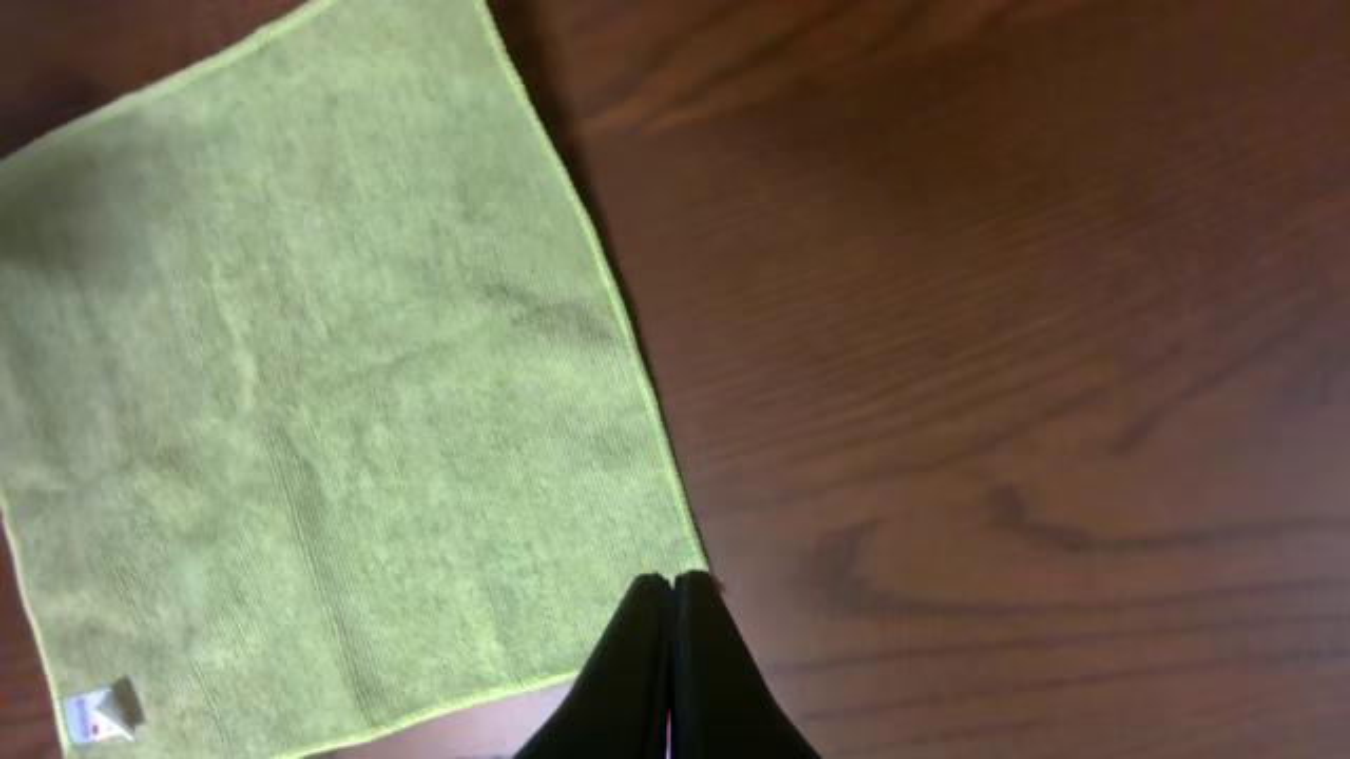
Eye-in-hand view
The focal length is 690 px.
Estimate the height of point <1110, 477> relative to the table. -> Its height is 0.00 metres.
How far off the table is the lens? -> The camera is at 0.28 metres.
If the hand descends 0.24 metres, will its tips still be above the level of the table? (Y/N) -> N
